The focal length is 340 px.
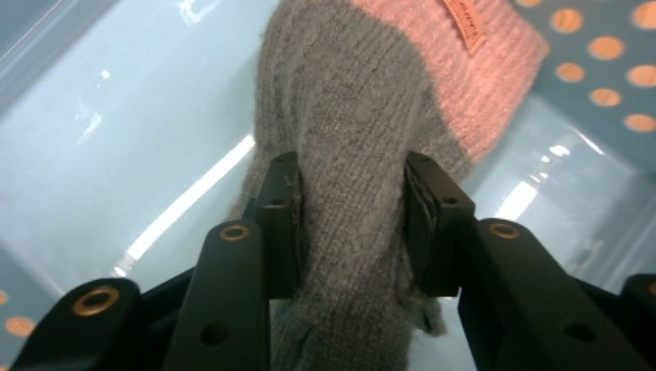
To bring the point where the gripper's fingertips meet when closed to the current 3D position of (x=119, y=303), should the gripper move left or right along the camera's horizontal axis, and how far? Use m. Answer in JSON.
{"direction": "left", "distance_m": 0.039}

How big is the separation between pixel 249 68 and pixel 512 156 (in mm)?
126

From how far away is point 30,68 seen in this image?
15.4 centimetres

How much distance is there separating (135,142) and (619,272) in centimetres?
21.6

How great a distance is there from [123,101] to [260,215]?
0.12 m

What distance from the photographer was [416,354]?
138mm

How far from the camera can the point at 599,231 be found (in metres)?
0.14

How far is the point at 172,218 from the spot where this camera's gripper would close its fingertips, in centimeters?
8.3

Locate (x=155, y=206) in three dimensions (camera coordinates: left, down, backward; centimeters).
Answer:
(7.5, 0.9, -14.4)

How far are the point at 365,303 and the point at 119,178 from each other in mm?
123

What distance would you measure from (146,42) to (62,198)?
3.15 inches

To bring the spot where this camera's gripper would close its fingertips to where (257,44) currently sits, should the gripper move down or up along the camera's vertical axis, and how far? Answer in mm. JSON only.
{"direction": "up", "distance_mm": 62}

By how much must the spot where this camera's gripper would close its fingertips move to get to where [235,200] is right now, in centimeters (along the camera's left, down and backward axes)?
(4.4, 1.1, -3.5)

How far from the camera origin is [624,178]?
0.15 meters

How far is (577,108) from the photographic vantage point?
0.15 m

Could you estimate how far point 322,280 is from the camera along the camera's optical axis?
85 mm

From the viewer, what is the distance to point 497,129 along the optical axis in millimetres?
116

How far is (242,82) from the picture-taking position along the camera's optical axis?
153 mm

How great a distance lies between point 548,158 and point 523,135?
15mm

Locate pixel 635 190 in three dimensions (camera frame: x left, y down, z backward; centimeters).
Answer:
(-13.5, 0.2, -14.7)

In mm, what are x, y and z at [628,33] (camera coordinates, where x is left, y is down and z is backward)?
(-102, -52, -114)

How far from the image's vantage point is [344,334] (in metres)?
0.09
